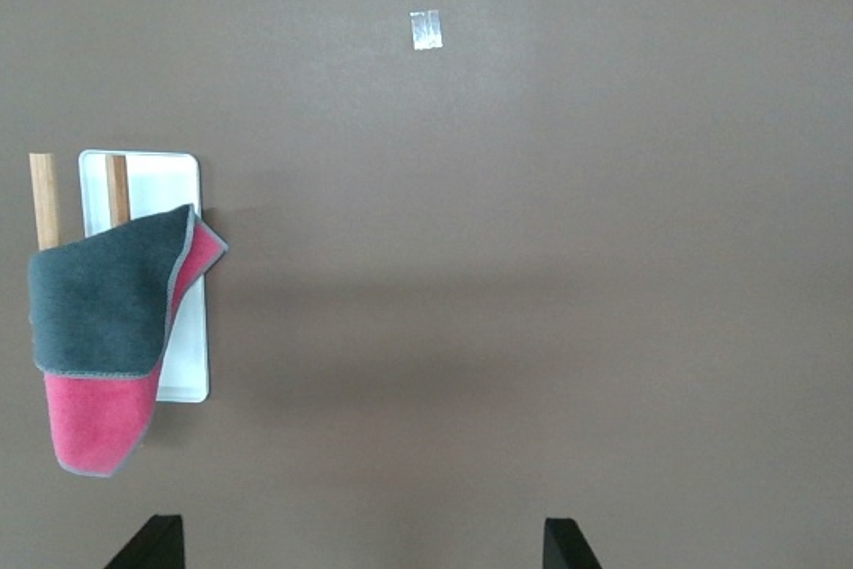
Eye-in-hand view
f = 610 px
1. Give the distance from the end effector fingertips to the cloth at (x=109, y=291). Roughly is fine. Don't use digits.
Thirty-seven centimetres.
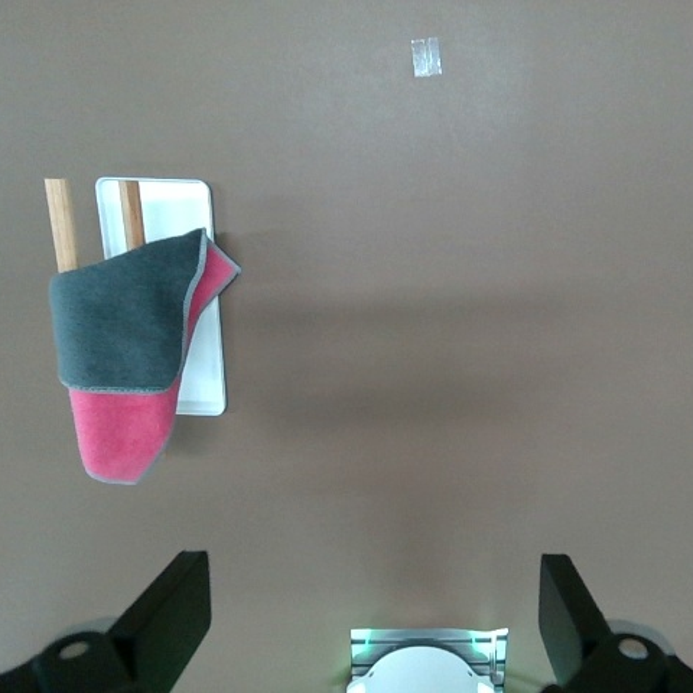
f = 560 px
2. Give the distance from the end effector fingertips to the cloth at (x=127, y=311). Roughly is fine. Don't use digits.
Thirty-seven centimetres.
